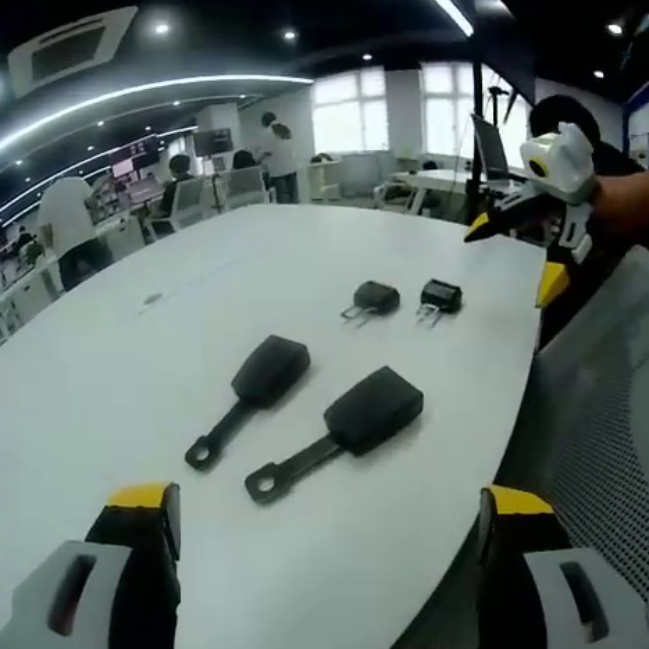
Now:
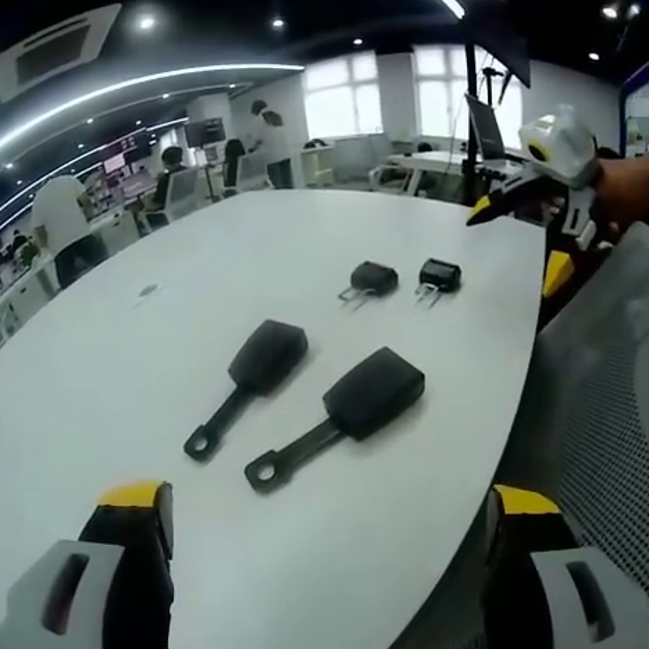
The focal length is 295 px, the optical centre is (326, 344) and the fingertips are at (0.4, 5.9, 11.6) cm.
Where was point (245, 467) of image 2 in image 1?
[245, 478]
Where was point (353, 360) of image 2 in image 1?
[354, 378]
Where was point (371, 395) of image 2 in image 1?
[370, 412]
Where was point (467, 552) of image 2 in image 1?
[462, 565]
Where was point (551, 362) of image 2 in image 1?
[548, 385]
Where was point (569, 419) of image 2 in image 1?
[563, 438]
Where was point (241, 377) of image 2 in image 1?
[243, 390]
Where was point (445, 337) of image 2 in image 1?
[445, 356]
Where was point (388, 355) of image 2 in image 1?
[388, 373]
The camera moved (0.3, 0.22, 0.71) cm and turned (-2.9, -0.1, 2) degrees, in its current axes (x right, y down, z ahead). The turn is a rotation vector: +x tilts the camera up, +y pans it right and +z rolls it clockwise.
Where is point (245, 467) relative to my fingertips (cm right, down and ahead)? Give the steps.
Match in image 1: (245, 478)
Lens distortion: too large to triangulate
Estimated depth ≈ 20.1 cm
Right of the camera ≈ -6.1 cm
Down from the camera ≈ 9.2 cm
Offset = (right, down, depth) − fingertips = (-6.1, 9.2, 20.1) − (0.4, 5.9, 11.6) = (-6.5, 3.3, 8.5) cm
Between the fingers? no
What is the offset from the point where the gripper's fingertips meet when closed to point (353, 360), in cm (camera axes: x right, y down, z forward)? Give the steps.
Match in image 1: (354, 378)
Lens distortion: small
Corrected for the turn = (354, 378) rotated by (2.9, 0.1, -2) degrees = (355, 362)
Parallax in x = 355 − 353 = 2 px, too small to triangulate
Estimated depth ≈ 28.6 cm
Right of the camera = (x − centre x) × depth ÷ focal length = (353 − 326) × 28.6 ÷ 295 = 2.6 cm
Down from the camera = (y − centre y) × depth ÷ focal length = (360 − 344) × 28.6 ÷ 295 = 1.6 cm
Offset = (right, down, depth) − fingertips = (2.6, 1.6, 28.6) − (0.4, 5.9, 11.6) = (2.2, -4.3, 17.0) cm
Between the fingers? no
